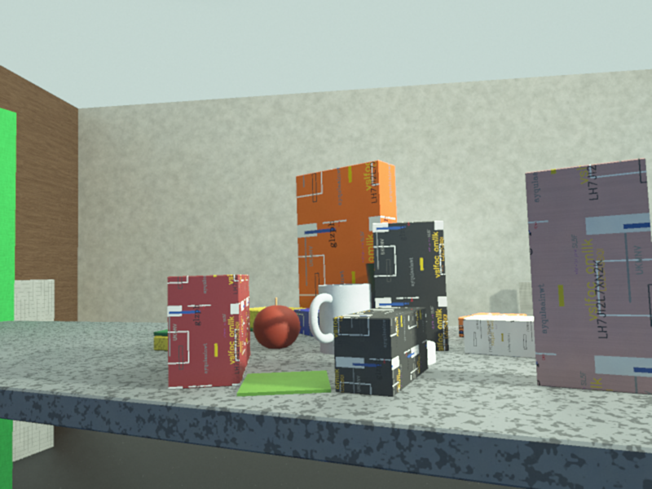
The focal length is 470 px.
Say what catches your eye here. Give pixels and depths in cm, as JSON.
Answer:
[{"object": "tile", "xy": [284, 383], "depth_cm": 41.7}, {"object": "box", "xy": [380, 350], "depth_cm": 37.6}]

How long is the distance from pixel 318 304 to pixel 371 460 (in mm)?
261

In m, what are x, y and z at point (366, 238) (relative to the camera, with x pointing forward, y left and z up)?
(0.803, -0.068, 0.010)

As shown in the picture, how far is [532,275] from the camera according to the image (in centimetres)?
39.7

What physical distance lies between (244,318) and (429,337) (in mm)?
228

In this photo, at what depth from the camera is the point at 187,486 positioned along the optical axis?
2391 millimetres

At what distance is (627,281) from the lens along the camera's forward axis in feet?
1.194

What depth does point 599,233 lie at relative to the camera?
37.4cm

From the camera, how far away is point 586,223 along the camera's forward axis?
1.244 feet

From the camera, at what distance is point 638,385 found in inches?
14.09

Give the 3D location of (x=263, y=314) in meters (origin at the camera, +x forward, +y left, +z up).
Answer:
(0.619, 0.081, -0.091)

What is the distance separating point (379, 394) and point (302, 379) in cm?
8.5

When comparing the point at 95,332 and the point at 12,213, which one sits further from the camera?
the point at 12,213

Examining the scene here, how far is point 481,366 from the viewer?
0.479 metres

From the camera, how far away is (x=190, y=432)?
364 millimetres

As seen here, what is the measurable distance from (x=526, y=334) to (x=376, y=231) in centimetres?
20.8

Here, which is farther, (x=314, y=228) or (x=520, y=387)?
(x=314, y=228)

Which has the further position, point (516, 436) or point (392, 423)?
point (392, 423)
